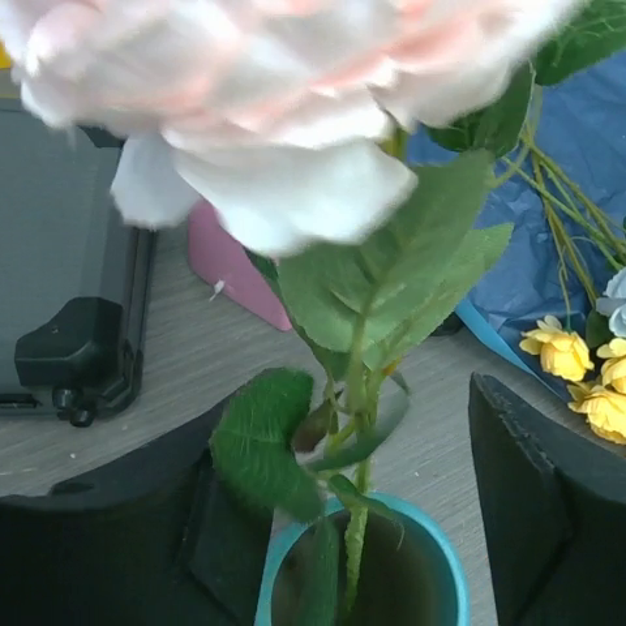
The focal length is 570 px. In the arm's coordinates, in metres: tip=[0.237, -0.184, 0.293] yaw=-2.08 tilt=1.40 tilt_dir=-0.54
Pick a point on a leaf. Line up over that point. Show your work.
Leaf: at (257, 466)
Going straight down, the gripper lands at: (374, 383)
Offset right in the picture: about -0.026 m
Offset up in the picture: about -0.033 m
Picture right, in the arm's axes = (cos(yaw), sin(yaw)) = (cos(-2.08), sin(-2.08)) = (-0.487, -0.873)
Picture up, in the arm's axes = (-sin(yaw), cos(yaw)) = (0.873, -0.487)
Move = offset right * picture right + offset up * picture up = -0.026 * (-0.487, -0.873) + (-0.033) * (0.873, -0.487) = (-0.016, 0.039) m
New position = tip + move = (0.237, -0.184) + (-0.016, 0.039) = (0.221, -0.145) m
Length of the move = sqrt((-0.016)^2 + 0.039^2) = 0.042 m
Already lined up (within 0.02 m)? 0.042 >= 0.02, so no
